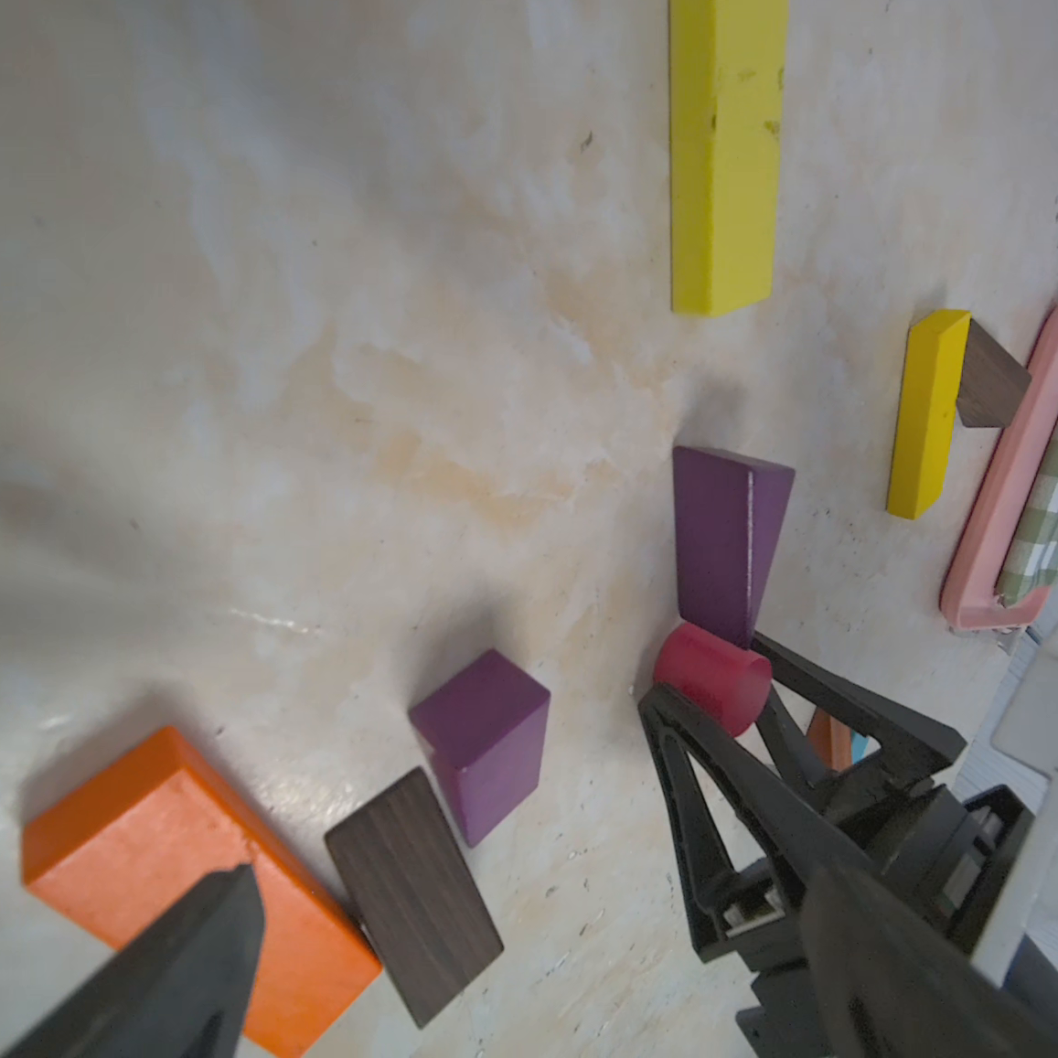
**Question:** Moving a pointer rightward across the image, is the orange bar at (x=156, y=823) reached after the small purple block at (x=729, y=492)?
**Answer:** No

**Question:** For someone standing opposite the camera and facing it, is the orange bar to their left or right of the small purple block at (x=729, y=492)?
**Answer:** Right

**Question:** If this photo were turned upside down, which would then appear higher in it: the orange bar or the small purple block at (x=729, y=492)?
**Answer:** The orange bar

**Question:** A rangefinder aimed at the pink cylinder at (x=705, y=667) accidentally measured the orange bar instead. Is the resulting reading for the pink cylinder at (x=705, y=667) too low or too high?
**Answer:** Too low

